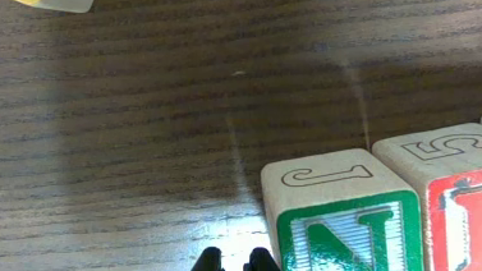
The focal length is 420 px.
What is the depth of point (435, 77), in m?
0.11
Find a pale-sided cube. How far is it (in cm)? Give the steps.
Pixel: (340, 202)
Opposite edges: (273, 248), (418, 224)
Span in pixels = √((418 - 273)² + (248 - 224)²) = 147 px
Real span ≈ 2.8 cm
Distance = focal length · real span / span in pixels = 420 · 2.8 / 147 = 8.0 cm
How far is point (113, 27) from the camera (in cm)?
10.2
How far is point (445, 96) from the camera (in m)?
0.11
